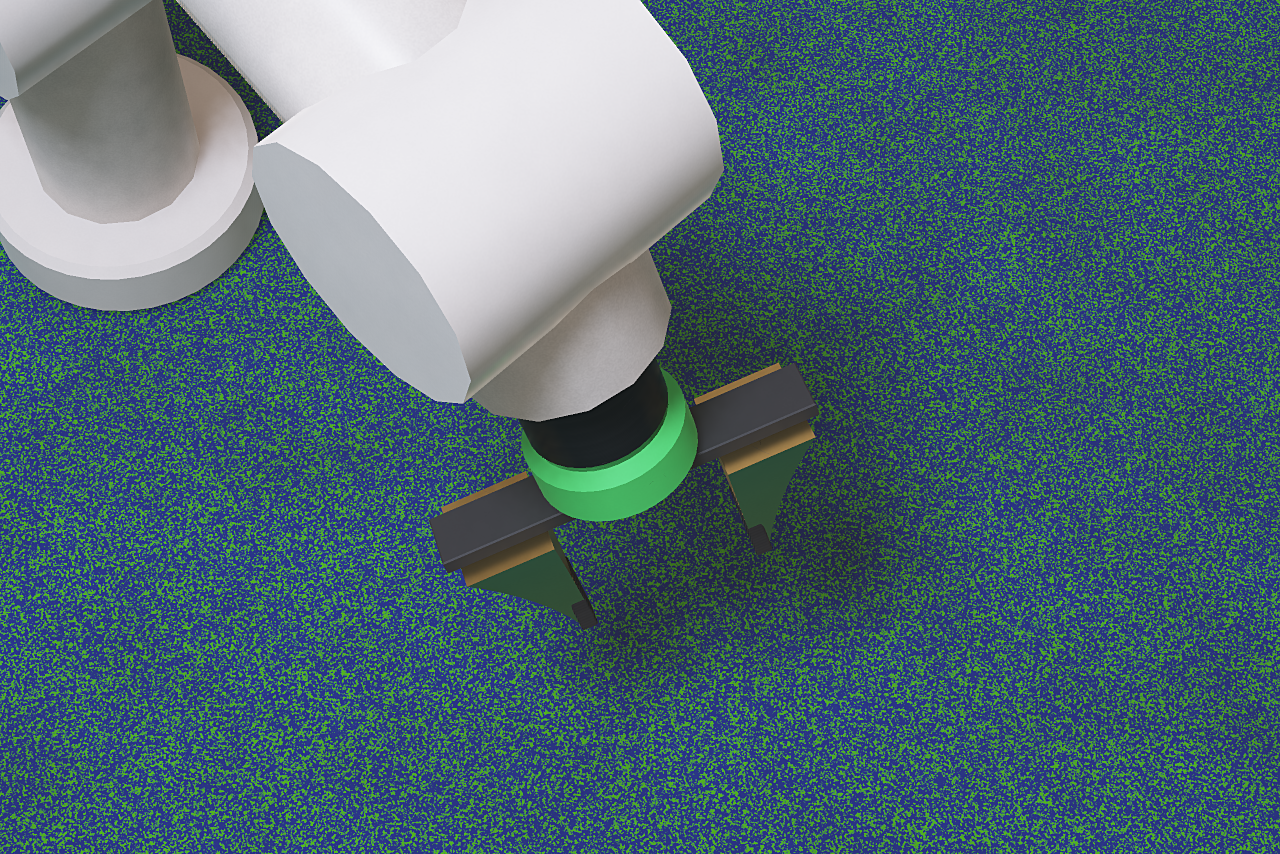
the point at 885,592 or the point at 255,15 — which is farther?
the point at 885,592

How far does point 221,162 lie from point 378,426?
13.5 cm

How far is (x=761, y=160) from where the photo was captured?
105.1cm

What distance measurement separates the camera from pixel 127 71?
0.90m

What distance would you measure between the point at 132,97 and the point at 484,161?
13.63 inches

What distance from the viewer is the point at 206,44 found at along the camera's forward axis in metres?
1.07

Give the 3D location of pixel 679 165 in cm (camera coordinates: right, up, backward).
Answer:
(1.1, 7.3, -64.7)

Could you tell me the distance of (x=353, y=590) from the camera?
0.95 meters

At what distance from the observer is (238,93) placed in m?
1.06

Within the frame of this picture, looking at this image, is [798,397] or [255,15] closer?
[255,15]

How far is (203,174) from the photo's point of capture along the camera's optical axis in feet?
3.27

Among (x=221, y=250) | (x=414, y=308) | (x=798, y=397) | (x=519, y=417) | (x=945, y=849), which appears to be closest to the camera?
(x=414, y=308)

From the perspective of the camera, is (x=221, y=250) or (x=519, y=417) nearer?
(x=519, y=417)

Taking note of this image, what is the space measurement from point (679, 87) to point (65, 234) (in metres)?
0.43

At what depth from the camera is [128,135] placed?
36.80 inches

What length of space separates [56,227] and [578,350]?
392 millimetres

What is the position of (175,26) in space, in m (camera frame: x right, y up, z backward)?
(-0.216, 0.186, -1.075)

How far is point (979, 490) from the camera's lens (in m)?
0.98

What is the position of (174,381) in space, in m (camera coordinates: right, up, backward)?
(-0.200, 0.020, -0.992)

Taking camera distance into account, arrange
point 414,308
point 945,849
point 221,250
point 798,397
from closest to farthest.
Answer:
point 414,308 → point 798,397 → point 945,849 → point 221,250

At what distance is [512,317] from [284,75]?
0.10 metres

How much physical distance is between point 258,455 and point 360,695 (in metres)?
0.12

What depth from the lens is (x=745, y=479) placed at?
0.76 meters
